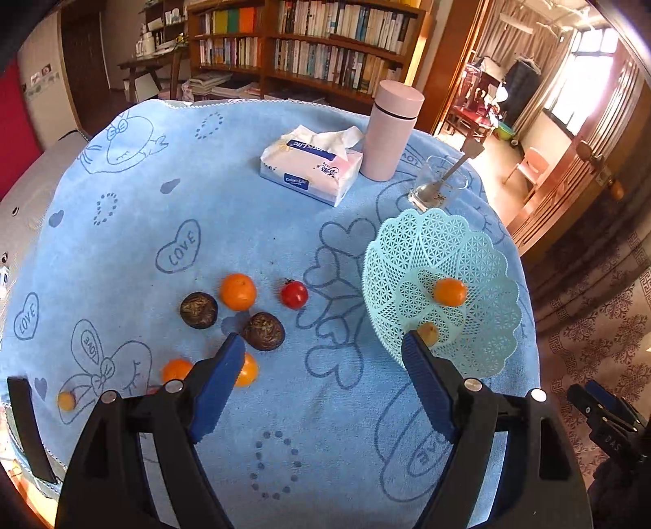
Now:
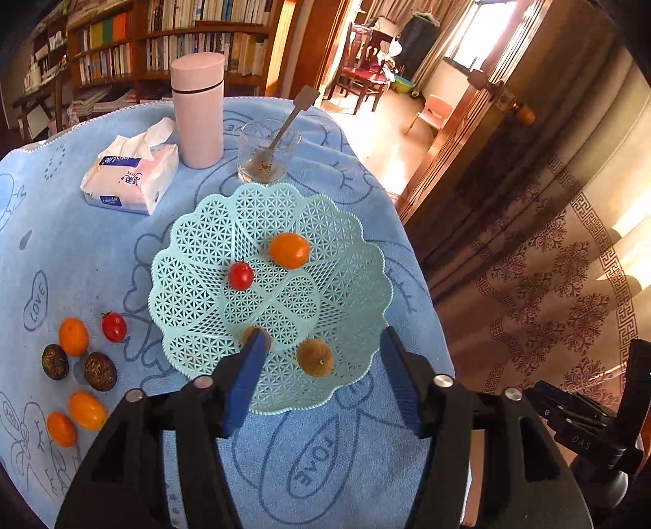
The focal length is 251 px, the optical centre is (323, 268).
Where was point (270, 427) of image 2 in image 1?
[414, 407]
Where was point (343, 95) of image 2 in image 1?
[450, 132]
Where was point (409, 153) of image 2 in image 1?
[505, 204]
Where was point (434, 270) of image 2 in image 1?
hidden
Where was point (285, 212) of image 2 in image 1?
[454, 238]
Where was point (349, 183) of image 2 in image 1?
[488, 227]
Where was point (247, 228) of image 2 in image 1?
[424, 243]
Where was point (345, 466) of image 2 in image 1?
hidden
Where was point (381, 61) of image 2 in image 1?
[488, 105]
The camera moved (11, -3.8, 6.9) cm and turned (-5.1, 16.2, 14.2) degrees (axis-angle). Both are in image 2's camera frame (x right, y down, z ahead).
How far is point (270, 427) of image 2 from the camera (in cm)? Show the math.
Same point in image 1: (414, 407)
Lens distortion: too large to triangulate
Depth by eye ≈ 19.3 cm
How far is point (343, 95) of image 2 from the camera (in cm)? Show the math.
Same point in image 1: (450, 132)
Lens distortion: too large to triangulate
Depth by eye ≈ 235.2 cm
